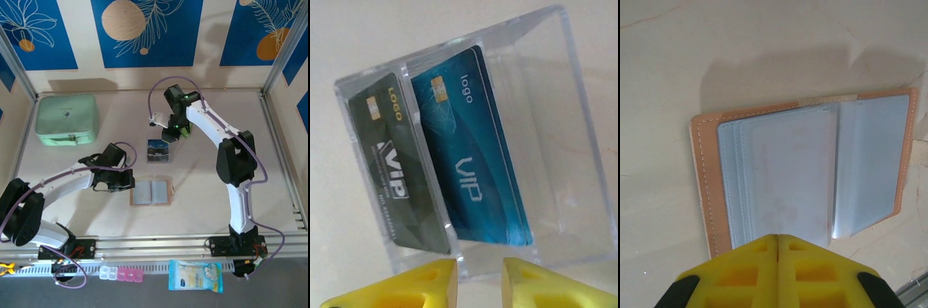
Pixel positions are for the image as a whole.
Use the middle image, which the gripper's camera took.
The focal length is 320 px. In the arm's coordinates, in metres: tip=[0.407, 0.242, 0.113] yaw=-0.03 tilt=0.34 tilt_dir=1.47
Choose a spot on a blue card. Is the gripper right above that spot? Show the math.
Blue card: pixel (470, 152)
Spot straight below the gripper: (476, 218)
Error right in the image ≈ -0.003 m
Error up in the image ≈ 0.031 m
Image right, in the arm's axes = (cos(yaw), sin(yaw)) = (cos(-0.03), sin(-0.03)) = (1.000, -0.030)
Image up, in the arm's axes = (-sin(yaw), cos(yaw)) = (0.030, 1.000)
Move = error right * image right + error up * image up = -0.003 * (1.000, -0.030) + 0.031 * (0.030, 1.000) = (-0.002, 0.031) m
Target = tip + move = (0.407, 0.242) + (-0.002, 0.031) = (0.405, 0.273) m
Distance to move = sqrt((-0.002)^2 + 0.031^2) = 0.031 m
Lined up (within 0.02 m)? 0.031 >= 0.02, so no
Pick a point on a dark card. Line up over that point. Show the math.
Dark card: pixel (392, 172)
Spot straight below the gripper: (476, 218)
Error right in the image ≈ -0.043 m
Error up in the image ≈ 0.019 m
Image right, in the arm's axes = (cos(yaw), sin(yaw)) = (cos(-0.03), sin(-0.03)) = (1.000, -0.030)
Image up, in the arm's axes = (-sin(yaw), cos(yaw)) = (0.030, 1.000)
Move = error right * image right + error up * image up = -0.043 * (1.000, -0.030) + 0.019 * (0.030, 1.000) = (-0.042, 0.020) m
Target = tip + move = (0.407, 0.242) + (-0.042, 0.020) = (0.365, 0.262) m
Distance to move = sqrt((-0.042)^2 + 0.020^2) = 0.047 m
Already lined up (within 0.02 m)? 0.047 >= 0.02, so no
